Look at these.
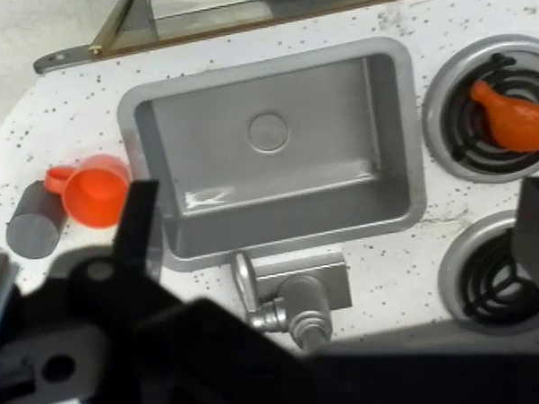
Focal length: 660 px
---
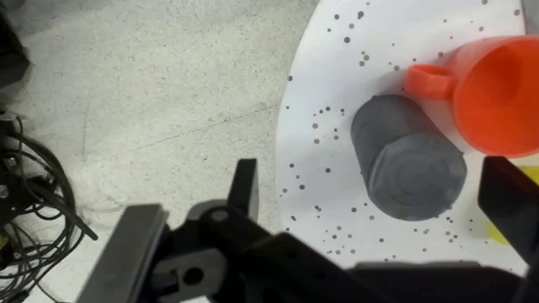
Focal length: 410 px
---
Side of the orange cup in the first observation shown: left.
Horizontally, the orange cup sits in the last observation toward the right.
